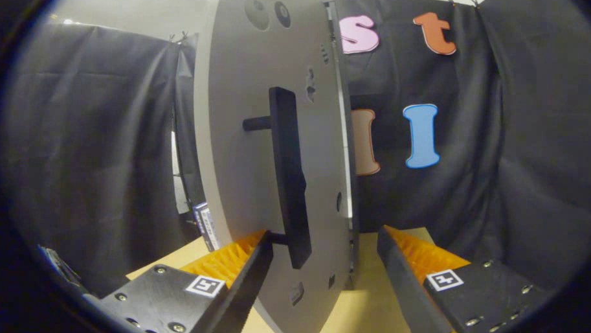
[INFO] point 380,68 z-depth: 27.5 inches
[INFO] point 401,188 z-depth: 31.2 inches
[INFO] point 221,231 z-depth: 5.2 inches
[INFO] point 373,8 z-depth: 24.8 inches
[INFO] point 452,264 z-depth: 3.2 inches
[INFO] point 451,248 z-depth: 31.3 inches
